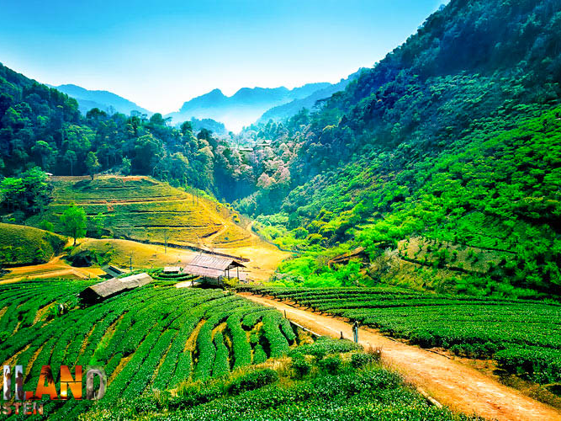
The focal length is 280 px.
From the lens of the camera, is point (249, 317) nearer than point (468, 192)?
Yes

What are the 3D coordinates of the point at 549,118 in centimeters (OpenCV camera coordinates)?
(4525, -1550, 4923)

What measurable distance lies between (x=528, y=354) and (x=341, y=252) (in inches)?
1789

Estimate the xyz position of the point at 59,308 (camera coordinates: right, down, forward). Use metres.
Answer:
(-24.32, 10.77, 30.31)

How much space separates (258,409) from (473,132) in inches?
3002

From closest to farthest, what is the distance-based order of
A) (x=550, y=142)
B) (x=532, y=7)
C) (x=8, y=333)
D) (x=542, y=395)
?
(x=542, y=395) < (x=8, y=333) < (x=550, y=142) < (x=532, y=7)

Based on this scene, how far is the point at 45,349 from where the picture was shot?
22598 mm

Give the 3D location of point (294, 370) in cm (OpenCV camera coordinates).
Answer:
(76, 884, 1565)

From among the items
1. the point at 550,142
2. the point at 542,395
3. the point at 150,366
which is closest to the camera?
the point at 542,395

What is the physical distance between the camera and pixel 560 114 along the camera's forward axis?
49288mm

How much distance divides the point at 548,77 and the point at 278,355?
80.5m

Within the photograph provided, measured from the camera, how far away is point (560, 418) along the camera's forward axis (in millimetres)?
12003

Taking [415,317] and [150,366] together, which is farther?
[415,317]

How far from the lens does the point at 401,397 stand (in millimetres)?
12472

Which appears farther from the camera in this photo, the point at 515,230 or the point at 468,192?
the point at 468,192

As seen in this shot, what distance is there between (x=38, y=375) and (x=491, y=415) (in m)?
27.4

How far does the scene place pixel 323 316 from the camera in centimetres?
3019

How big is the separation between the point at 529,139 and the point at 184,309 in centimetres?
6057

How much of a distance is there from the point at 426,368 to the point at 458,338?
4362 mm

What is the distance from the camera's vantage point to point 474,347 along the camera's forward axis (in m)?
18.5

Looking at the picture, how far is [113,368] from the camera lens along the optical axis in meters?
20.4

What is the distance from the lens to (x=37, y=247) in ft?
211

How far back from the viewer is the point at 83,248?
72659mm
